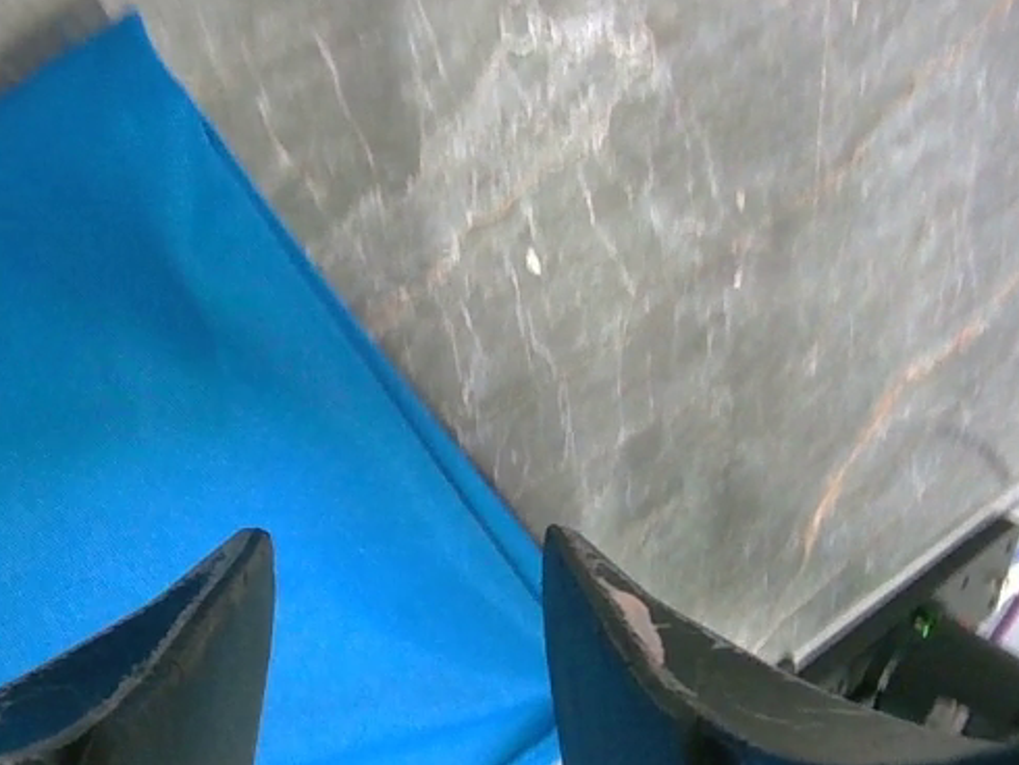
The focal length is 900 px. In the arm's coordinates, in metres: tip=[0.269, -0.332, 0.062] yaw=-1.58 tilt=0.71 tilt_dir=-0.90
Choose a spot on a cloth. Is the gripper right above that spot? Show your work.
Cloth: at (48, 379)
Going straight down, the gripper lands at: (269, 436)
Offset right in the picture ≈ -0.040 m
Offset up in the picture ≈ 0.023 m
Picture right, in the arm's axes = (cos(yaw), sin(yaw)) = (cos(-1.58), sin(-1.58)) = (-0.009, -1.000)
Picture up, in the arm's axes = (-sin(yaw), cos(yaw)) = (1.000, -0.009)
Move = offset right × picture right + offset up × picture up = -0.040 × (-0.009, -1.000) + 0.023 × (1.000, -0.009) = (0.023, 0.040) m
Goal = tip + move = (0.269, -0.332) + (0.023, 0.040) = (0.292, -0.292) m
Distance to move = √(0.023² + 0.040²) = 0.046 m
Lined up (within 0.02 m)? 0.046 ≥ 0.02, so no
